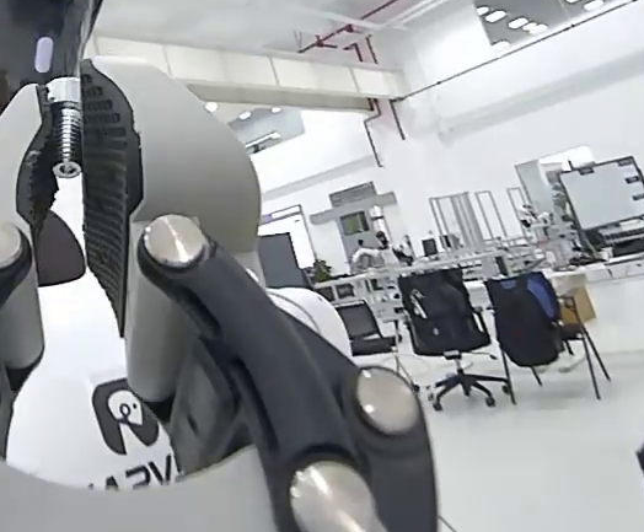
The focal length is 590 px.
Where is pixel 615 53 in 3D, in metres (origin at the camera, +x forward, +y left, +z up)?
(6.171, -2.704, 1.948)

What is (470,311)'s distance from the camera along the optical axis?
455.7 centimetres

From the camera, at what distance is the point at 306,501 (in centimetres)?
6.7

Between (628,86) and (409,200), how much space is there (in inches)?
89.29

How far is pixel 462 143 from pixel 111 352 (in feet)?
22.900

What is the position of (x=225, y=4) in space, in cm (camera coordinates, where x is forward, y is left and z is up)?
(540.6, 87.0, 243.5)

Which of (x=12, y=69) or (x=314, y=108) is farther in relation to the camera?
(x=314, y=108)

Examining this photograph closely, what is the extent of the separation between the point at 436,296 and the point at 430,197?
2.528 m

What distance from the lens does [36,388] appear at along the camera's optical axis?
0.254m

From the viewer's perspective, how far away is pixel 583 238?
18.388 ft

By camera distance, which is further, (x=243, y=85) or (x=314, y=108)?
(x=314, y=108)

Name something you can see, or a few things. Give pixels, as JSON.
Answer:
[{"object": "small threaded metal bolt", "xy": [65, 135]}]

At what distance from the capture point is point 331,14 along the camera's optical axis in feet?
20.693

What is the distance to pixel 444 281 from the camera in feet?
15.229

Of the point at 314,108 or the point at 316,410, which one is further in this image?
the point at 314,108

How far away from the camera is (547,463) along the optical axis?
3.600 metres

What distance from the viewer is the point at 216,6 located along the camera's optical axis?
5395 millimetres

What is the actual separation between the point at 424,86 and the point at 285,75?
1.696 metres
